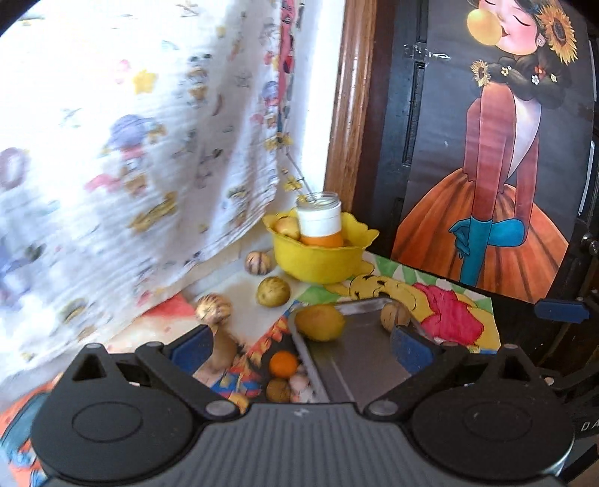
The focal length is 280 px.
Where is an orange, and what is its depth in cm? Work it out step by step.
Location: (283, 364)
Opposite edges: (271, 358), (296, 371)
Span in the image = sqrt((296 - 271)**2 + (371 - 358)**2) = 28 px
Real span ~ 3.4 cm
Distance from the camera = focal length * real span / span in the image = 280 * 3.4 / 28 = 34.0 cm
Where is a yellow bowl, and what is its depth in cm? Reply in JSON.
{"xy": [315, 264], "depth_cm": 48.2}
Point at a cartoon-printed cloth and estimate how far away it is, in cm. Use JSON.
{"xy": [138, 120], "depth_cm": 21.2}
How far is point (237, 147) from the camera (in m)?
0.406
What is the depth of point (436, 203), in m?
0.743
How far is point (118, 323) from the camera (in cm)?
29.3
